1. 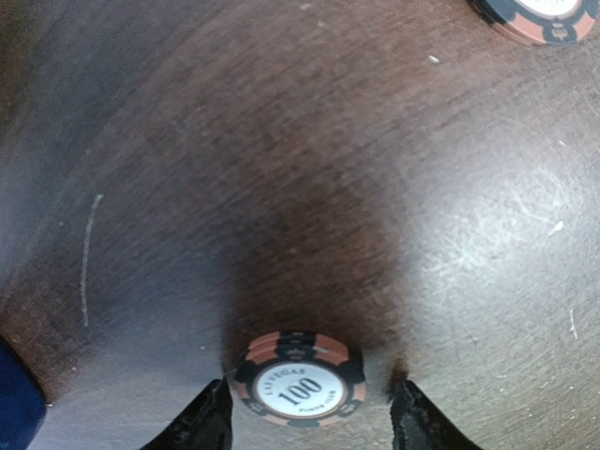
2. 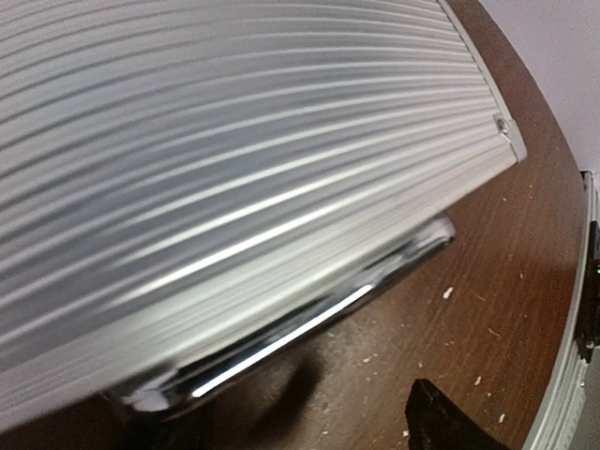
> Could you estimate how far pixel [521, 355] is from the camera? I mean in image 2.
0.187 metres.
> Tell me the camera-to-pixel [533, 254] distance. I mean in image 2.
0.214 metres.
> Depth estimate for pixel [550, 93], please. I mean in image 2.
0.319 metres.
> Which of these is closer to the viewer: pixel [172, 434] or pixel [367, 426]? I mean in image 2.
Pixel [172, 434].
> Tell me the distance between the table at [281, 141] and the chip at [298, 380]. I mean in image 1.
0.063 metres.
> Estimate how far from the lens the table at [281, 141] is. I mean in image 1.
0.066 metres.
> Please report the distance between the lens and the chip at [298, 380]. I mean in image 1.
0.082 metres.
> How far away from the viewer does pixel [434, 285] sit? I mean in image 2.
0.152 metres.
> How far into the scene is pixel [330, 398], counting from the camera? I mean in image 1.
0.084 metres.
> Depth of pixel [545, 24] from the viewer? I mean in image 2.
0.268 metres.
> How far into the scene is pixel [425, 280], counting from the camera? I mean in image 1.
0.077 metres.
